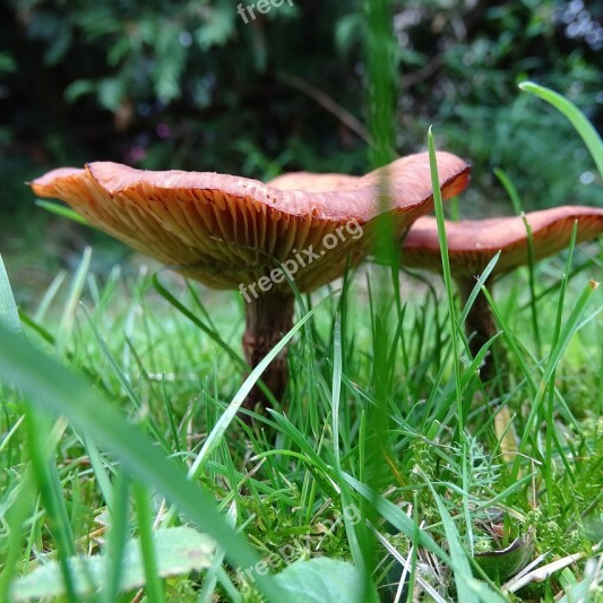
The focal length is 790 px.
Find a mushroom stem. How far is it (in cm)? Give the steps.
Position in the image: (265, 339)
Opposite edges: (264, 405), (270, 292)
Size in the image = sqrt((270 - 264)**2 + (405 - 292)**2) = 113 px
Actual size ~ 2.4 cm
Distance = focal length * actual size / size in the image = 790 * 2.4 / 113 = 16.8 cm
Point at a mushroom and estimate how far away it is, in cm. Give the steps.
Position in the image: (255, 227)
Opposite edges: (34, 190), (462, 190)
Size in the image = 462 - 34 = 428 px
Actual size ~ 7.5 cm
Distance = focal length * actual size / size in the image = 790 * 7.5 / 428 = 13.8 cm
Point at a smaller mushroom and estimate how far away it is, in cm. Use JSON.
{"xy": [492, 242], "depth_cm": 15.7}
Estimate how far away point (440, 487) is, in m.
0.13
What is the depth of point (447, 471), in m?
0.13
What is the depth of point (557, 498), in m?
0.12
